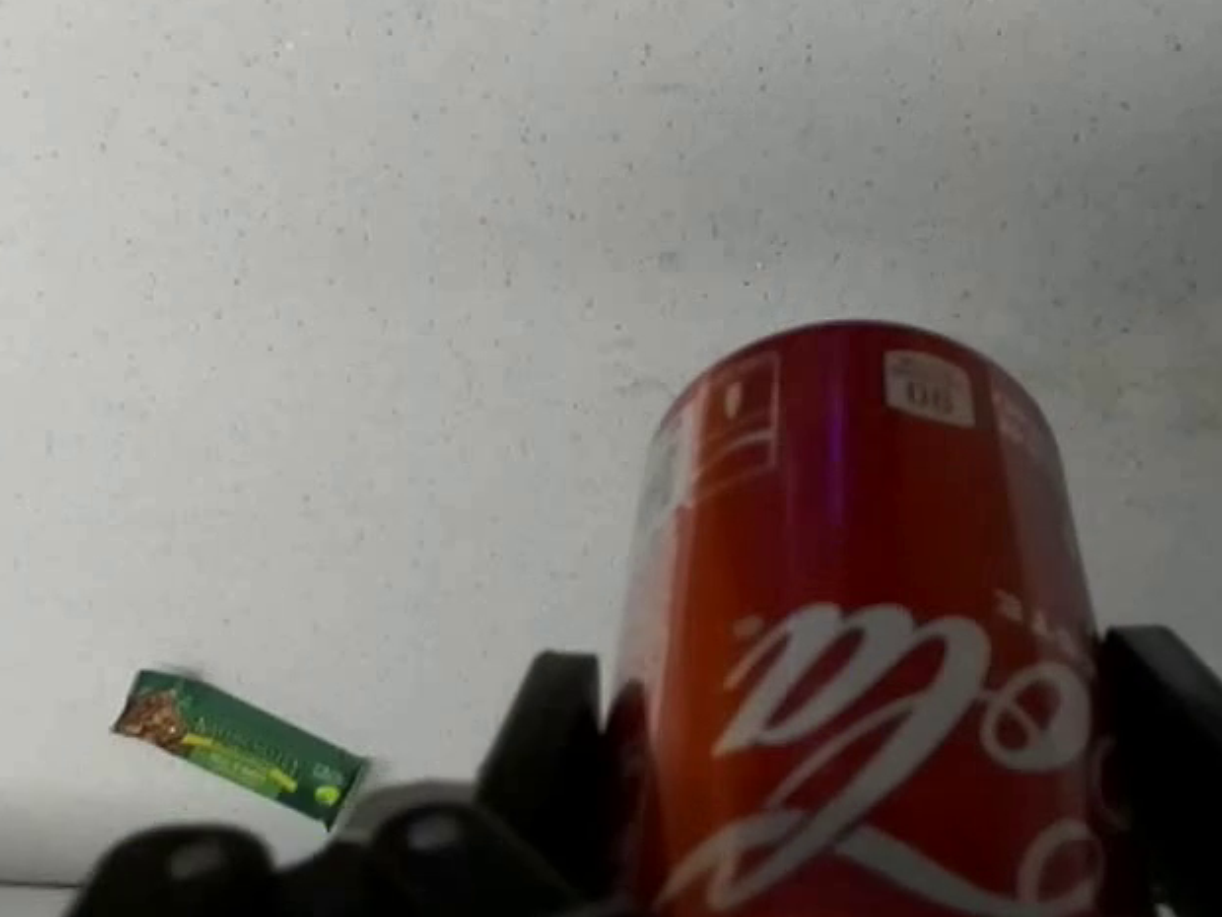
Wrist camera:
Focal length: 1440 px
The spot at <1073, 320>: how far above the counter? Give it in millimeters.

approx. 0 millimeters

